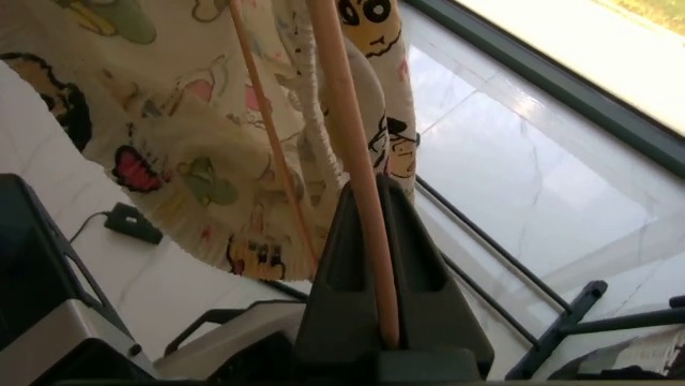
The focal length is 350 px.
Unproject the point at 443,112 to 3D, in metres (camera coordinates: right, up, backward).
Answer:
(0.351, 0.278, -1.176)

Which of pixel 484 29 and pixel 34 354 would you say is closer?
pixel 34 354

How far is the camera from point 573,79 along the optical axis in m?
1.075

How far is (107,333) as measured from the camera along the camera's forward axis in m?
0.317

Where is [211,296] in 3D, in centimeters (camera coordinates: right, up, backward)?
(-40.8, -32.4, -108.4)

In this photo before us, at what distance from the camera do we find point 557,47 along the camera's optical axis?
1.084 m

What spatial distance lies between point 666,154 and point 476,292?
26.43 inches

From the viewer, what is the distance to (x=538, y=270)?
970 millimetres

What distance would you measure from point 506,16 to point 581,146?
49.2cm

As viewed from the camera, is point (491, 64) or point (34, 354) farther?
point (491, 64)

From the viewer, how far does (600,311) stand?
2.965ft

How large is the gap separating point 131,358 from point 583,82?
1.312m

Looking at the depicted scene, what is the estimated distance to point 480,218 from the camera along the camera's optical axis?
104.7 centimetres

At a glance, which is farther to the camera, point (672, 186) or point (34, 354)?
point (672, 186)

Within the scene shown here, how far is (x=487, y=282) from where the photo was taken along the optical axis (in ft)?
3.238

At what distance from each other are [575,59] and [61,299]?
1344mm

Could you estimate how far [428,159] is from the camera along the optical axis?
1.135 m

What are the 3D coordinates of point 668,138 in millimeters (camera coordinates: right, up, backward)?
(954, 159, -991)

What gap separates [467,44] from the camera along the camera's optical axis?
4.039 ft

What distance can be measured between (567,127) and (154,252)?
54.95 inches

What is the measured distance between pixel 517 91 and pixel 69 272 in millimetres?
1252
